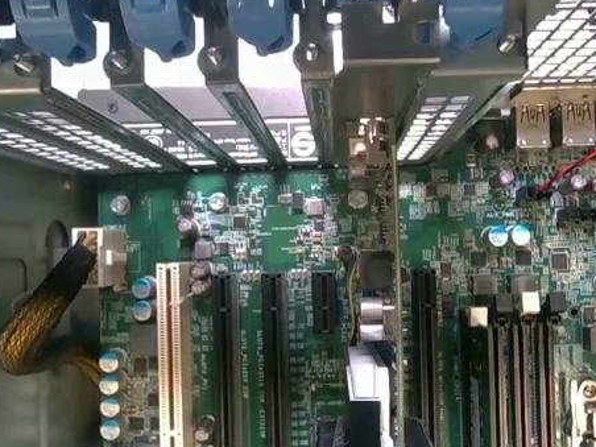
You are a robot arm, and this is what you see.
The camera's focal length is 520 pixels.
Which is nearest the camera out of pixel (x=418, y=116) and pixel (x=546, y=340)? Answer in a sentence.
Pretty sure it's pixel (x=418, y=116).
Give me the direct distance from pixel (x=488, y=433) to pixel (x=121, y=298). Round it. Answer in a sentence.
It's about 16 cm.
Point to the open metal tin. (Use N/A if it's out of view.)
N/A
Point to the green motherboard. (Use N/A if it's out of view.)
(x=541, y=248)
